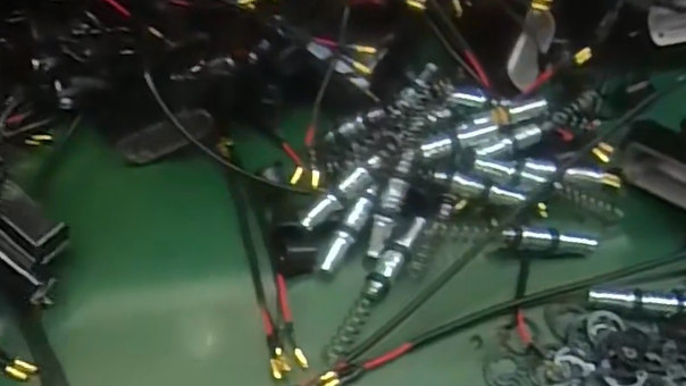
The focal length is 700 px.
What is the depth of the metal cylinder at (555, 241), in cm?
35.0
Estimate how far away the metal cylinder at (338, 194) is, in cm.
34.1
